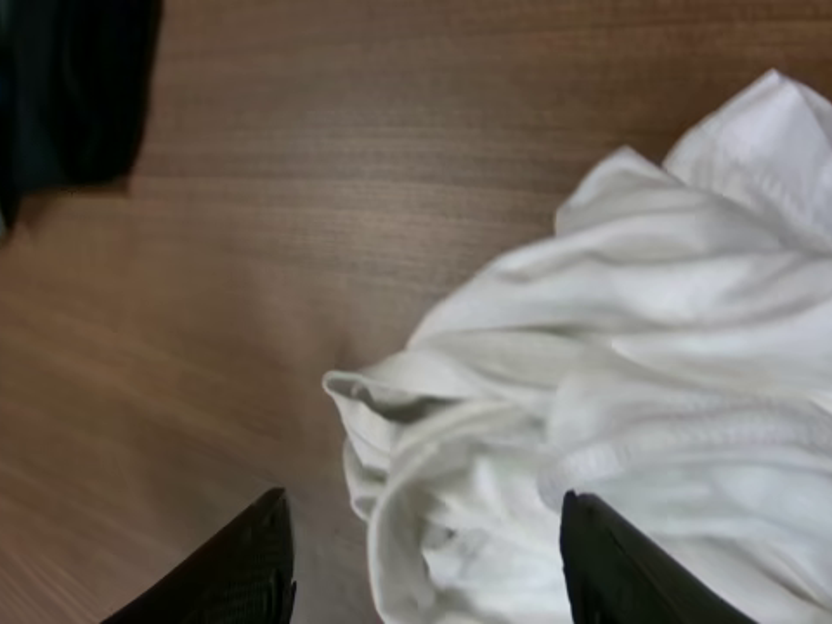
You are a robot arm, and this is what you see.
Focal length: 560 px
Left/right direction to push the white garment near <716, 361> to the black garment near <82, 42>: left.
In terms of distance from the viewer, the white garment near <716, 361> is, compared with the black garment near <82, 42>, closer.
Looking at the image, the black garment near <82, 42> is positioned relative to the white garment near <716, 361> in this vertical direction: up.
